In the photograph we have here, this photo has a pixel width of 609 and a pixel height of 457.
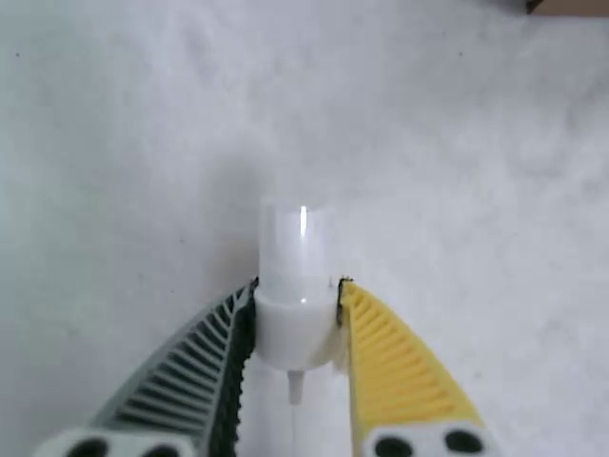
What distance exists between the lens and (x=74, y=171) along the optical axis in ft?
0.501

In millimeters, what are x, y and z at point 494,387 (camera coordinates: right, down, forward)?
(60, 49, 136)

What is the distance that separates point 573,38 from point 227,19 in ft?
0.347

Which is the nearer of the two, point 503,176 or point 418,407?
point 418,407

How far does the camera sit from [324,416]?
159mm

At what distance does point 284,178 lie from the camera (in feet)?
0.465

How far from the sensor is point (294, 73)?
139 mm

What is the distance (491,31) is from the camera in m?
0.129

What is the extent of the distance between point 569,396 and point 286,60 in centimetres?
13.8

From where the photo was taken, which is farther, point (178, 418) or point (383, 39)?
point (383, 39)

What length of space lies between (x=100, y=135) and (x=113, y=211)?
27 millimetres

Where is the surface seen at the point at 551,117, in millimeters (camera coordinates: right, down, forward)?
(73, -34, 128)

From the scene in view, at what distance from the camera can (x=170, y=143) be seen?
0.481 ft

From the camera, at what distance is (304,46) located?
0.138 meters

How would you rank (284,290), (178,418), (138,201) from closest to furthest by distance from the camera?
1. (178,418)
2. (284,290)
3. (138,201)

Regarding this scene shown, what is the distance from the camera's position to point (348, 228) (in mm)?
140

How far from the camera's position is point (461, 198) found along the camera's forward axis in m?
0.134

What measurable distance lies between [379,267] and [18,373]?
0.466 ft

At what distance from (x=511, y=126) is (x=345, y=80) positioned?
0.171ft

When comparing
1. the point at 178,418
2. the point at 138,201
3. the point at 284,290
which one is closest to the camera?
the point at 178,418

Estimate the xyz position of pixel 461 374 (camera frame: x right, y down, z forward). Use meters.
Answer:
(0.050, 0.046, 0.138)

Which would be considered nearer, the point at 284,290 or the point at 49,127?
the point at 284,290

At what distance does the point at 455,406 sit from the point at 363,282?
0.195ft
